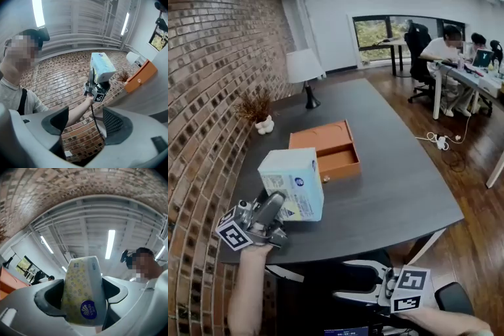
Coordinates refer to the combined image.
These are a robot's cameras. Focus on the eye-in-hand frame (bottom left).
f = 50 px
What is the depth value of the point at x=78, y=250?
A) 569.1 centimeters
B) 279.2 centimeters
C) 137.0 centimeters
B
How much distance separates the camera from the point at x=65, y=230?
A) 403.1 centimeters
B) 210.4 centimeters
B
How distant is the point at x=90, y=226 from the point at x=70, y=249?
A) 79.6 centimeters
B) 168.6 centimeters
B
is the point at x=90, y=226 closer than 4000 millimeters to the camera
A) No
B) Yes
B
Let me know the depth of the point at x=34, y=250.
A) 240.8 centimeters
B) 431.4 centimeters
A
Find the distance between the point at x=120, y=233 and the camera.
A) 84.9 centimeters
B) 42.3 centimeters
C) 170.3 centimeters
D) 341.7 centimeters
C
